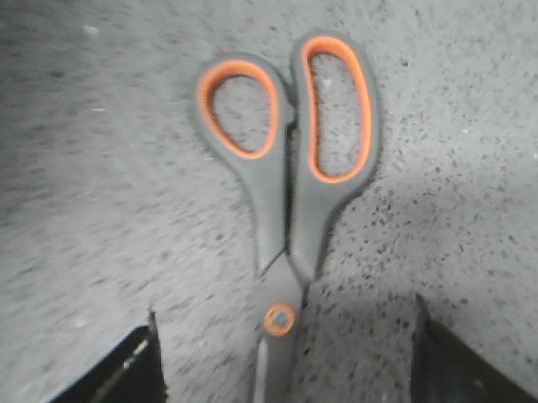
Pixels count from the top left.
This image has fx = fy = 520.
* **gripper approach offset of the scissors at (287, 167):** 100 millimetres
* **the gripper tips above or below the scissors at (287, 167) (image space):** below
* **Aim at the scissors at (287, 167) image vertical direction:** up
